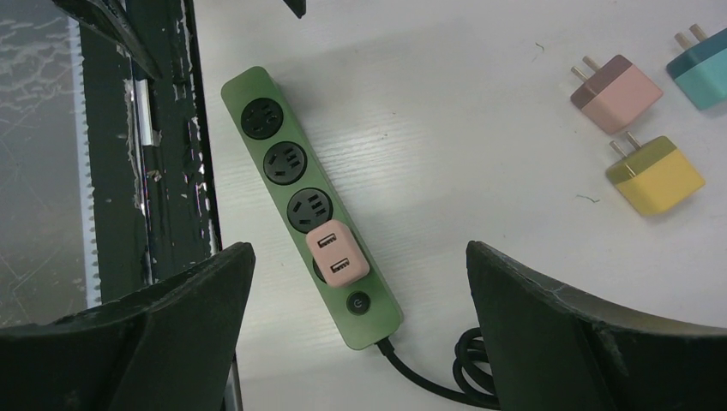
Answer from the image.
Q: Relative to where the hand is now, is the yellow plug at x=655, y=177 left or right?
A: right
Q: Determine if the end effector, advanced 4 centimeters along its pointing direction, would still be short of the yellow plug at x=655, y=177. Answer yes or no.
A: yes
